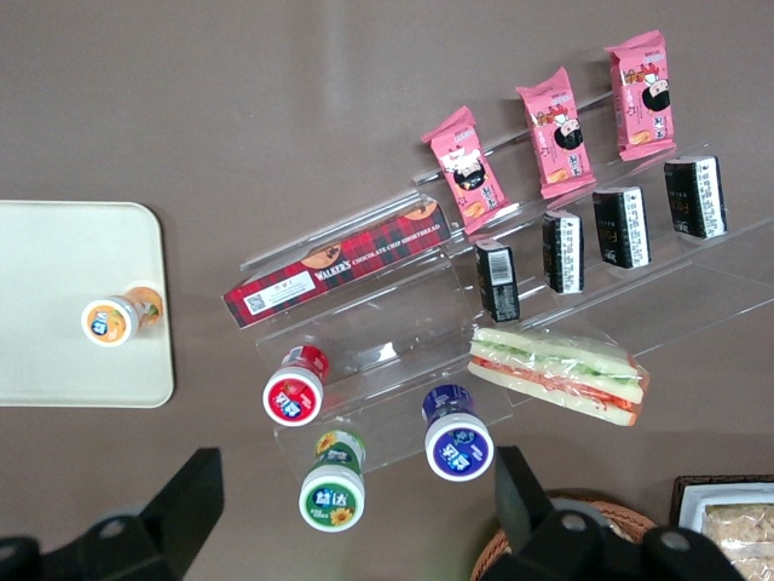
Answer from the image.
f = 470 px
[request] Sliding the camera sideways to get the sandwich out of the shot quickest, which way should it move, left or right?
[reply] left
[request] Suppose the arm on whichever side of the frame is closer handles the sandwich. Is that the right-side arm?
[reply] yes
